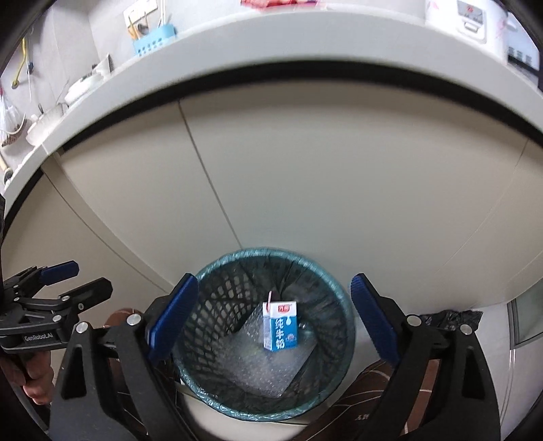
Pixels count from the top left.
Length of the straight line joining the spot at (189, 291) and the milk carton @ (280, 326)? In inches, please. Tell me briefly. If it isn't there, say NOT_FOUND. Answer: ~14.2 inches
